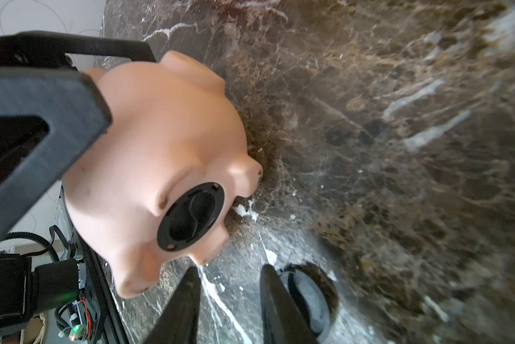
Give me the fingertip distance to the pale pink piggy bank. (Unit: cm) Reply in plain English.
Approximately 5.1cm.

